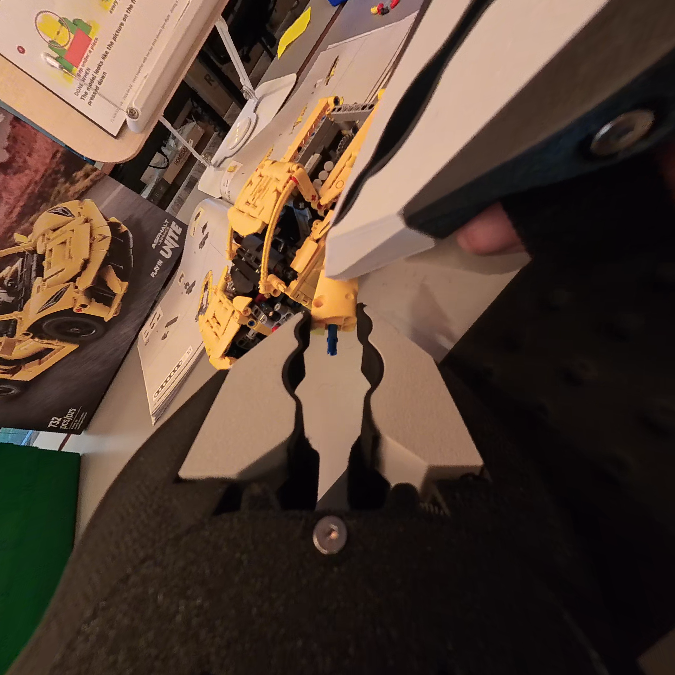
### Estimate how far from the lens the spot at pixel 665,605 is.
about 3.0 in

### From where the camera is, is the spot at pixel 167,586 the more distant one compared to the blue pin @ 331,341? Yes or no?
no

### How far off is the spot at pixel 135,304 from whoever took this picture?
about 17.7 in

### What's the distance to the spot at pixel 372,237 from the camera position?
about 3.2 in

### am i right that the spot at pixel 257,236 is further from camera than the spot at pixel 611,419
Yes or no?
yes

### Quick one: depth of the spot at pixel 412,466?
about 2.6 in

